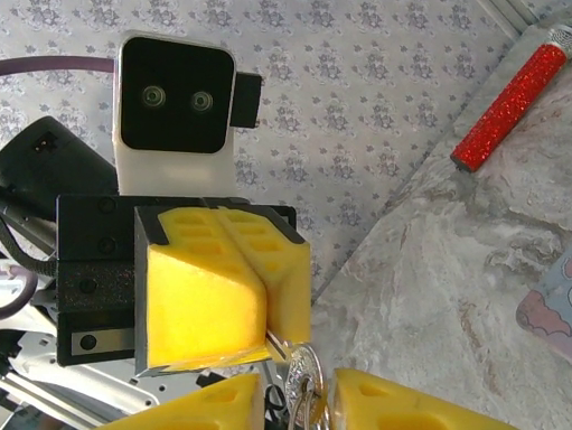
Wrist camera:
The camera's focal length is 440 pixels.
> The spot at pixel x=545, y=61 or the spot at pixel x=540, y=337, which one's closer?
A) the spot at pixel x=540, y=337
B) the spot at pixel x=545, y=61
A) the spot at pixel x=540, y=337
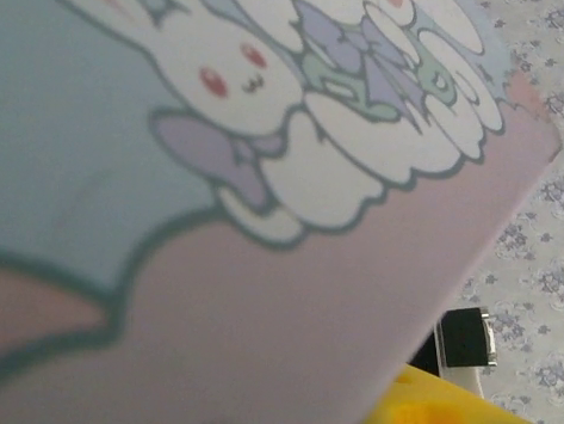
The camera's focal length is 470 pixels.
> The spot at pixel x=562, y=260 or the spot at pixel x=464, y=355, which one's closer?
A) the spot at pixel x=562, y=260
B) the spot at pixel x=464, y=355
B) the spot at pixel x=464, y=355
